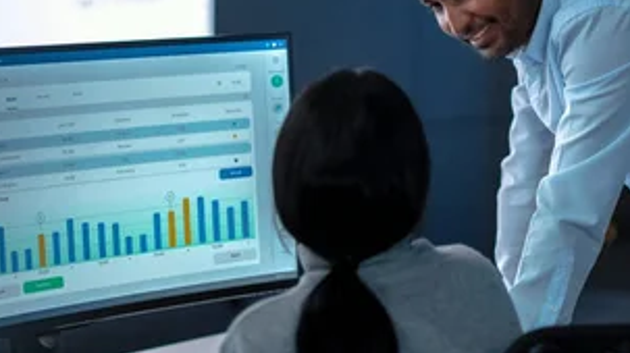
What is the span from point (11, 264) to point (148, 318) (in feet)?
3.00

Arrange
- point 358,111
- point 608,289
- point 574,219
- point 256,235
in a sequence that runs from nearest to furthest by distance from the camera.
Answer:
1. point 358,111
2. point 574,219
3. point 256,235
4. point 608,289

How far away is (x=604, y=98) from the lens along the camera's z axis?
2353 mm

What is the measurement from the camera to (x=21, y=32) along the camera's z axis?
3.23 m

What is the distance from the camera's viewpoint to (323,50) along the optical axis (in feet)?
12.8

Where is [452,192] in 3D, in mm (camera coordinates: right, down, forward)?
(351, 40, 4393)

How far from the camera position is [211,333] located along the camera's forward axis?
11.5ft

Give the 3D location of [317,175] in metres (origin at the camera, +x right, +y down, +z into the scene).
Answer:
(0.00, 0.00, 1.70)

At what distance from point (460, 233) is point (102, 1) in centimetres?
135

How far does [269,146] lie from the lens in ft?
8.88

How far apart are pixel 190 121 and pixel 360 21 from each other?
1.44 m

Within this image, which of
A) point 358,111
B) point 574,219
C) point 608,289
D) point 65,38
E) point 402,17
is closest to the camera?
point 358,111

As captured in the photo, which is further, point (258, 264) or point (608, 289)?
point (608, 289)

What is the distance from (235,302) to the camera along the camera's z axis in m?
3.41

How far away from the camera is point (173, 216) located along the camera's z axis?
2609mm

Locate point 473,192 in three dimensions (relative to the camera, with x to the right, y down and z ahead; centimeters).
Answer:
(41, 4, 448)

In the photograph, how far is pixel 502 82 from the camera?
4871mm

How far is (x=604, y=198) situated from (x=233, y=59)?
656 millimetres

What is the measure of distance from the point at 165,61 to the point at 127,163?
166 millimetres

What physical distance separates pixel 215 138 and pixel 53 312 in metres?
0.37

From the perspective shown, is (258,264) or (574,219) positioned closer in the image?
(574,219)

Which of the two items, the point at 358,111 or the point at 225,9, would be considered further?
the point at 225,9

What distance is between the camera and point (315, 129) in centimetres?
170
